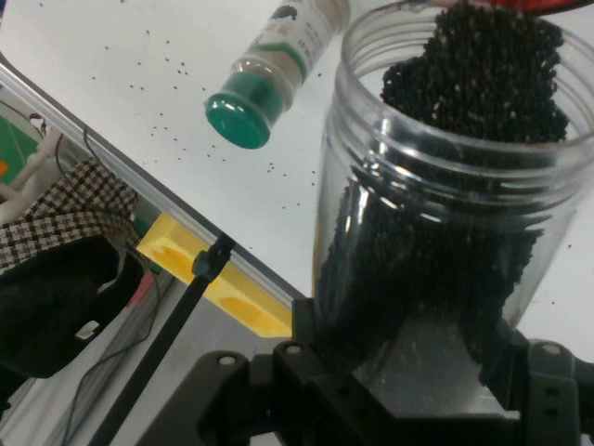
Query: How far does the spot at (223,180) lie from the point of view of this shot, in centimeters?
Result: 58 centimeters
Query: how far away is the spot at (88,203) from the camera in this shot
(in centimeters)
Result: 126 centimeters
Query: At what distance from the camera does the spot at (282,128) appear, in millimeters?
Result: 458 millimeters
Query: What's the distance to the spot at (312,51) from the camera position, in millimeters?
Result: 308 millimeters
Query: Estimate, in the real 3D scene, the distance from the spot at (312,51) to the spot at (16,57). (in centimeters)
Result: 40 centimeters
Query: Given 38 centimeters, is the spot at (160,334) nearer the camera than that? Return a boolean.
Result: False
